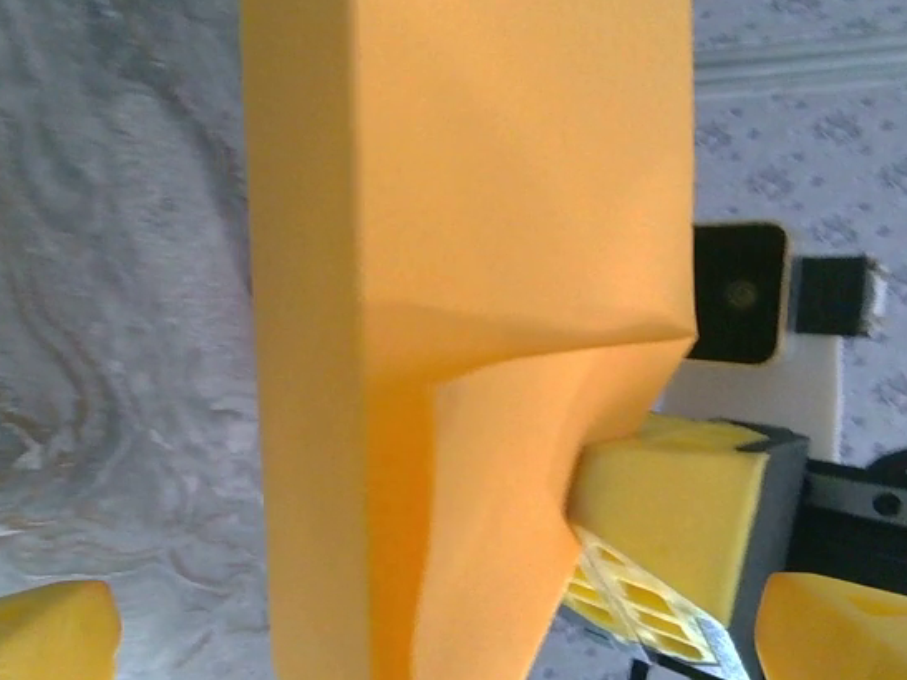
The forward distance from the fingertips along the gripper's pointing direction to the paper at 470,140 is 3.3 centimeters.
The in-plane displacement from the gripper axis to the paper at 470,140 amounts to 0.5 centimeters to the right and 6.1 centimeters up.
